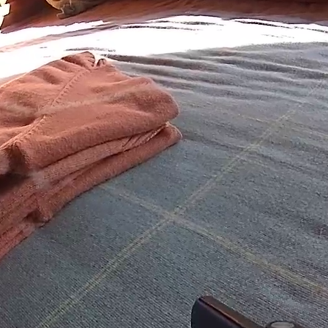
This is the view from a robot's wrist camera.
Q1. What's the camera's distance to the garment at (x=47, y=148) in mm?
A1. 314 millimetres

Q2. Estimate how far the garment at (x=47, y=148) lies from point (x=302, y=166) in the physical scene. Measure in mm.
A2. 199 millimetres

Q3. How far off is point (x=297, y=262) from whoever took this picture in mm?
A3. 248 millimetres

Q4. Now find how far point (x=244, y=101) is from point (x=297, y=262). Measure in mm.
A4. 223 millimetres

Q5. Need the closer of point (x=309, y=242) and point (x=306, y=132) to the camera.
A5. Point (x=309, y=242)

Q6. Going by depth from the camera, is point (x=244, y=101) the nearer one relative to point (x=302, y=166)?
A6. No

